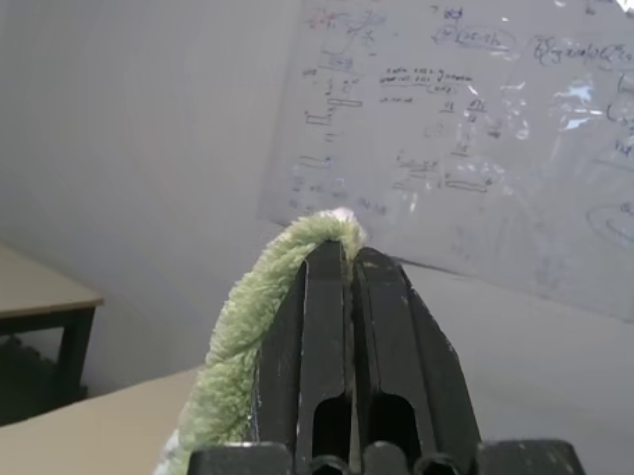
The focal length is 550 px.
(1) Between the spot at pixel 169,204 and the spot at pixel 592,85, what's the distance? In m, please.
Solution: 1.1 meters
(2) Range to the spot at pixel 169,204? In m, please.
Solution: 1.6 meters
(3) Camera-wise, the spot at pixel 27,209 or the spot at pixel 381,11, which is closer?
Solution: The spot at pixel 381,11
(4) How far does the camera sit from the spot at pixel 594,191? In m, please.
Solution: 1.2 meters
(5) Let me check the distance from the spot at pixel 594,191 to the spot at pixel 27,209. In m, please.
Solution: 1.7 meters
